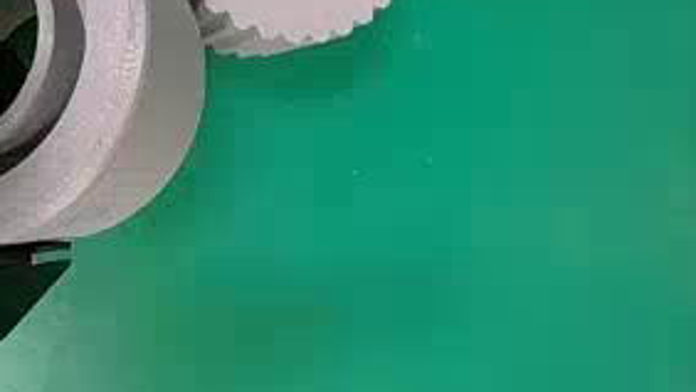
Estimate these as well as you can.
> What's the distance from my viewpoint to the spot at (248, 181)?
8.9 inches
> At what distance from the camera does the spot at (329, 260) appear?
9.8 inches
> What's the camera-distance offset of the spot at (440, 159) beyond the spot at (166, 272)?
2.7 inches
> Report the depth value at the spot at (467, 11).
11.0 inches
